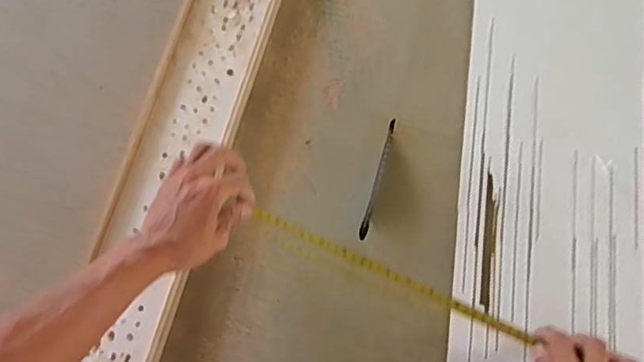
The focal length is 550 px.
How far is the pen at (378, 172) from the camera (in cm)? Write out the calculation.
Opposite edges: (395, 119), (360, 240)
Actual span parallel to the image plane ≈ 15.3 cm
Span in the image = √((395 − 360)² + (240 − 119)²) = 126 px
Distance = focal length × actual span / span in the image = 550 × 15.3 / 126 = 66.8 cm
